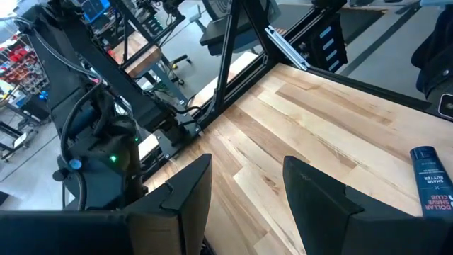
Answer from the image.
[request] Looking at this frame, how far are the fingertips from the blue shave tube located at column 432, row 180? Give it in cm. Reply in plain English.
[reply] About 32.3 cm from the blue shave tube located at column 432, row 180.
